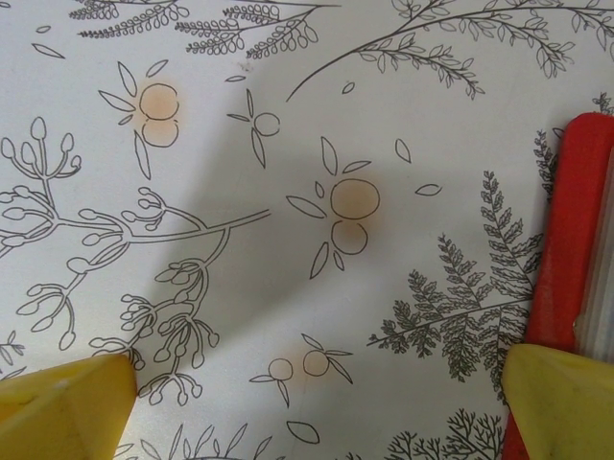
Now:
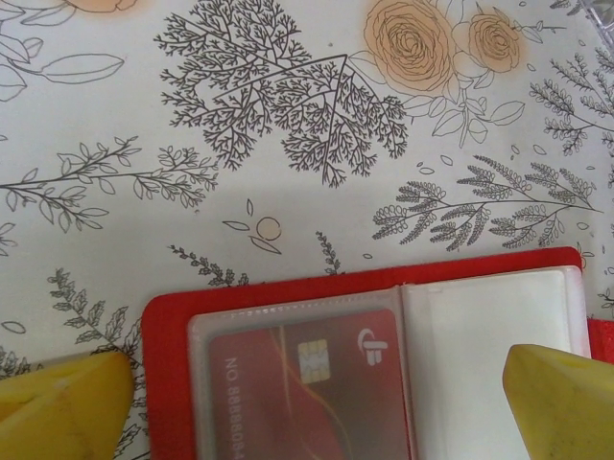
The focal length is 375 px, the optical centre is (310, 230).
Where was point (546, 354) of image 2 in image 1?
on the gripper
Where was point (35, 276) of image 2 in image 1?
[582, 94]
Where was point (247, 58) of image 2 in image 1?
out of view
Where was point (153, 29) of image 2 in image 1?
out of view
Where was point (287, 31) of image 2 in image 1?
out of view
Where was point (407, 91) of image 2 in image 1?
out of view
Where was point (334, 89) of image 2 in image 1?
out of view
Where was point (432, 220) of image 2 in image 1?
out of view
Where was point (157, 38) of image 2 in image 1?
out of view
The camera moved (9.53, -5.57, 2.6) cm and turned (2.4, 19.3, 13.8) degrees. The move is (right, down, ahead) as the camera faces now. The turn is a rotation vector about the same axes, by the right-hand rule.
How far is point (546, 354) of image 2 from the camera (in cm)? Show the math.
Same point in image 1: it moves with the camera, so can't triangulate
Depth by eye: about 8.2 cm
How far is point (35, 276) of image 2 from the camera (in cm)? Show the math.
Same point in image 1: (582, 94)
Lens distortion: small
With the camera's turn undone = (582, 94) rotated by (-2.4, -19.3, -13.8) degrees = (391, 92)
Parallax in x = 391 - 35 = 356 px
Pixels from centre = 391 - 310 = 81 px
Depth = (focal length * move right - pixels from centre * move ahead) / parallax = (375 * 9.53 - 81 * 2.6) / 356 = (3573.75 - 210.6) / 356 = 3363.15 / 356 = 9.4 cm
